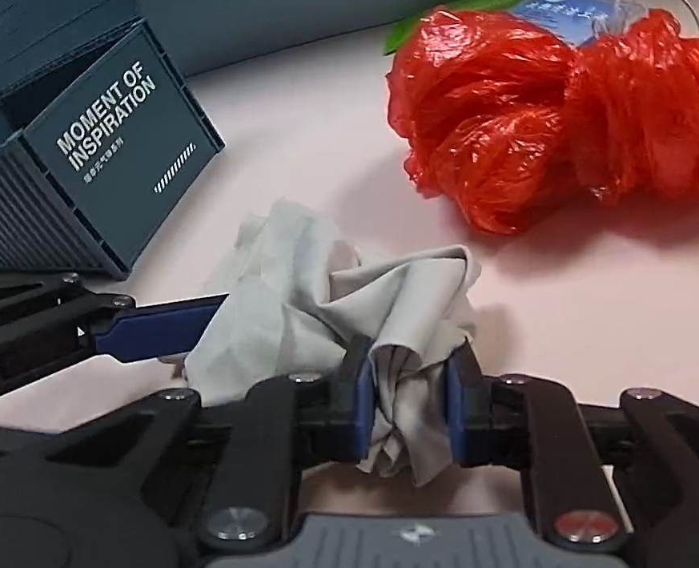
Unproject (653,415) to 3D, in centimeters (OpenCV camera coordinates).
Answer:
(4.6, 2.1, 8.1)

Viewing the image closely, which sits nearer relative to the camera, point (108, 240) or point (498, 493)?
point (498, 493)

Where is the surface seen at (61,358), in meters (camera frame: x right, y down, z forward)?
(-0.098, 0.028, 0.186)

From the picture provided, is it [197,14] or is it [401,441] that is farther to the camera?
[197,14]

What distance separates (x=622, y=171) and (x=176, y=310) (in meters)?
0.150

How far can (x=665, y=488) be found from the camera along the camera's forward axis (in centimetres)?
6.4

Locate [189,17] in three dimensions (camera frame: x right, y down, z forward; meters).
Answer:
(-0.137, -0.214, 0.442)

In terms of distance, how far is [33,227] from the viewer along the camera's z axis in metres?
0.302

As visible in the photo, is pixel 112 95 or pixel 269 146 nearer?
pixel 112 95

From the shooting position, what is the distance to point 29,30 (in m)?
0.362

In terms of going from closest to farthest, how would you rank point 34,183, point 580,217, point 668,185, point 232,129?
point 668,185 → point 580,217 → point 34,183 → point 232,129

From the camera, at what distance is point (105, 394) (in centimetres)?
24.2

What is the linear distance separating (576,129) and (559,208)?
3.4 cm

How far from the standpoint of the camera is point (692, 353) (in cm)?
14.0

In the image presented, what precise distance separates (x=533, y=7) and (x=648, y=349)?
0.615 feet

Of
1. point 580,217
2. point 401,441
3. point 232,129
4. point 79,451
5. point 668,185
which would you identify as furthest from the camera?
point 232,129

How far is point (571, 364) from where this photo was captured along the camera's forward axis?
15.7 cm

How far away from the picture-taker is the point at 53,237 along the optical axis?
0.300 meters

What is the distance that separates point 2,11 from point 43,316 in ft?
1.105

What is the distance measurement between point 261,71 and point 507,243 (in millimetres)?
294

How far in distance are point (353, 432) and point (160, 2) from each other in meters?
0.454

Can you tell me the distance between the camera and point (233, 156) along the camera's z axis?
1.123ft

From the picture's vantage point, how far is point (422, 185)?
235mm
